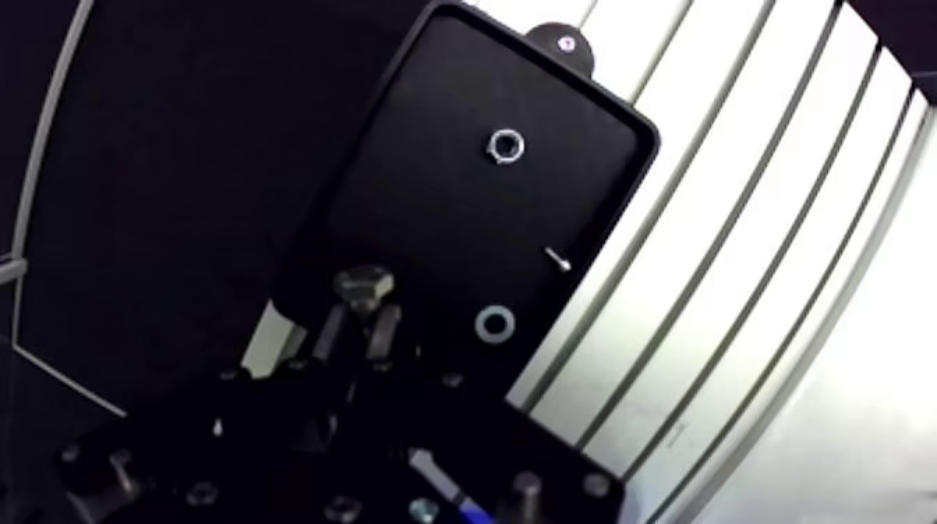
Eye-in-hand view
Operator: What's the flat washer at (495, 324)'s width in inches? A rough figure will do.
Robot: 1
